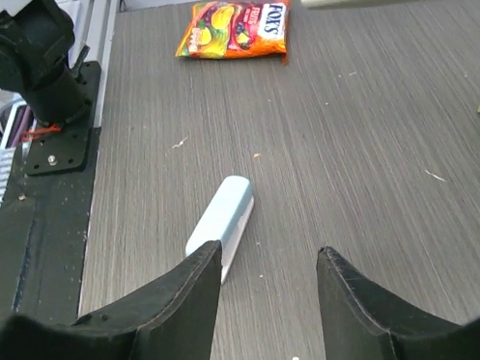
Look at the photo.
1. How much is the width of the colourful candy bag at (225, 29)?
13.9 cm, roughly.
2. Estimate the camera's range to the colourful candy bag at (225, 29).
The camera is 52.7 cm from the colourful candy bag at (225, 29).
